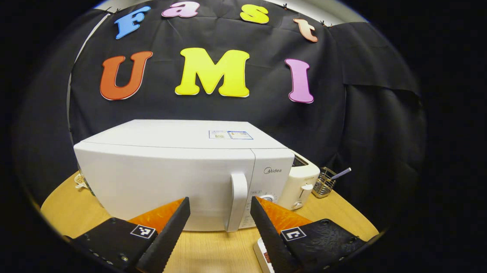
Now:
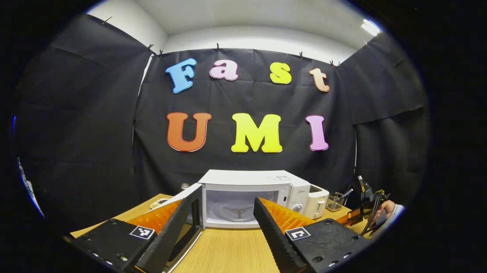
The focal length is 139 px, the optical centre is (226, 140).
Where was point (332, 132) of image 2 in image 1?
[319, 86]
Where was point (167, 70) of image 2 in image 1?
[116, 21]
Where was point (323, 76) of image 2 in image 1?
[311, 28]
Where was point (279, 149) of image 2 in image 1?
[244, 93]
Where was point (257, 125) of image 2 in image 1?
[215, 61]
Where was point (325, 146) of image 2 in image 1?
[309, 98]
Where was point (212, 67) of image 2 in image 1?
[167, 9]
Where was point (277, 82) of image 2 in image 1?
[249, 20]
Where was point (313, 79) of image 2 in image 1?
[297, 26]
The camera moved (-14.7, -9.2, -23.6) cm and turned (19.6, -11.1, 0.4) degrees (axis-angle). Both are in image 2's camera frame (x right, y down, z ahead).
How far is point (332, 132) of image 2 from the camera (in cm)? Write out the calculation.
In image 1: (319, 86)
Lens distortion: too large to triangulate
Depth by eye ≈ 84.0 cm
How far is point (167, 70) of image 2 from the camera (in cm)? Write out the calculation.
In image 1: (116, 21)
Lens distortion: too large to triangulate
Depth by eye ≈ 92.4 cm
